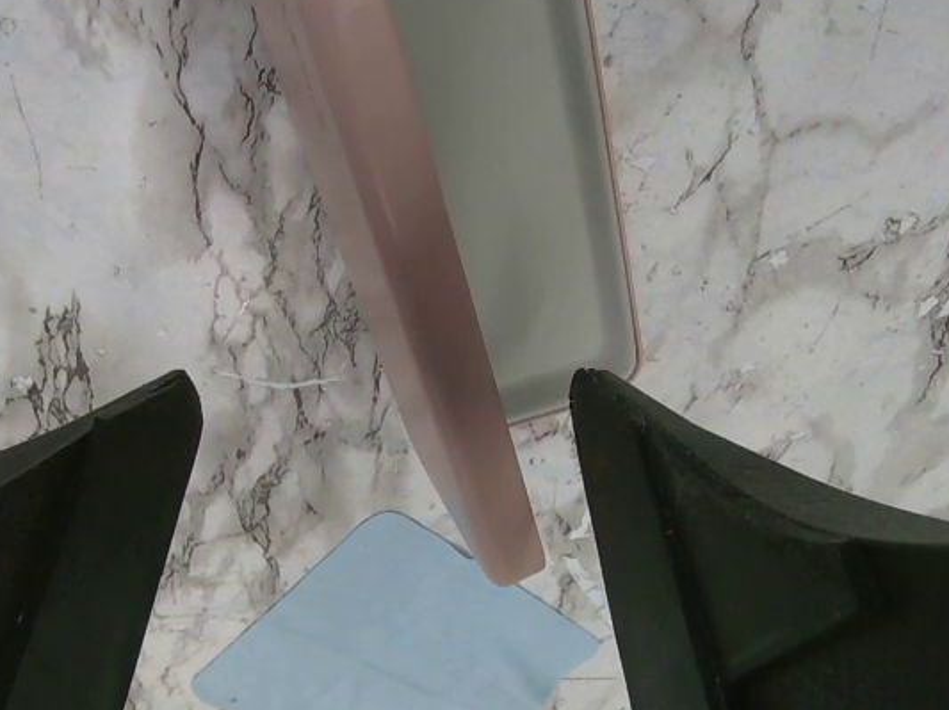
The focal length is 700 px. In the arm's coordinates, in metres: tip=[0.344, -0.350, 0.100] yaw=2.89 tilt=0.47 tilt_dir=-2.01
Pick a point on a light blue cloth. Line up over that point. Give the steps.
Light blue cloth: at (396, 627)
Going straight down, the gripper lands at: (373, 284)
Offset right in the image ≈ 0.007 m
Offset up in the image ≈ -0.175 m
Image right, in the arm's axes = (cos(yaw), sin(yaw)) = (cos(2.89), sin(2.89)) = (-0.969, 0.249)
Image up, in the arm's axes = (-sin(yaw), cos(yaw)) = (-0.249, -0.969)
Move = offset right × image right + offset up × image up = 0.007 × (-0.969, 0.249) + (-0.175) × (-0.249, -0.969) = (0.037, 0.171) m
New position = tip + move = (0.344, -0.350) + (0.037, 0.171) = (0.381, -0.179) m
Distance to move = √(0.037² + 0.171²) = 0.175 m
Lined up to begin with (within 0.02 m)? 0.175 ≥ 0.02, so no
